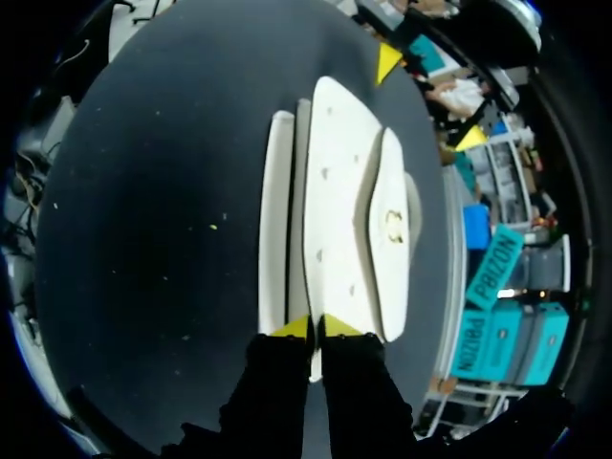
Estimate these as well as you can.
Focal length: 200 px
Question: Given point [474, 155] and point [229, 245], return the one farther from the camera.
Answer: Point [474, 155].

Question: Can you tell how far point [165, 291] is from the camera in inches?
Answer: 3.8 inches.

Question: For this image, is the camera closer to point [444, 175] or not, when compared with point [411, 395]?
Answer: No.

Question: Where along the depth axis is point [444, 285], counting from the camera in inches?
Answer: 16.7 inches.

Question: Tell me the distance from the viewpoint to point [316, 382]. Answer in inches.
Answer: 6.4 inches.

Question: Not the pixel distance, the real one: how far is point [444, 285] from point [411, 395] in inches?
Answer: 11.1 inches.

